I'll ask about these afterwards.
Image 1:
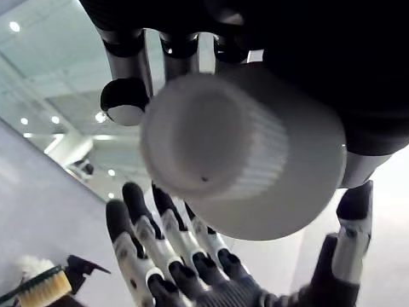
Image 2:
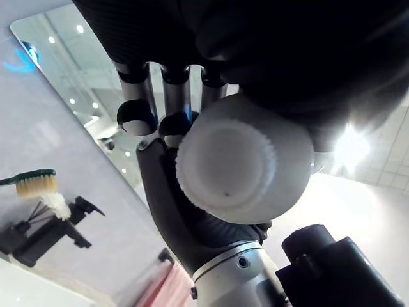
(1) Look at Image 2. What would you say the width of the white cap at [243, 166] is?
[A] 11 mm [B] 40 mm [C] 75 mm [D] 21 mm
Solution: [B] 40 mm
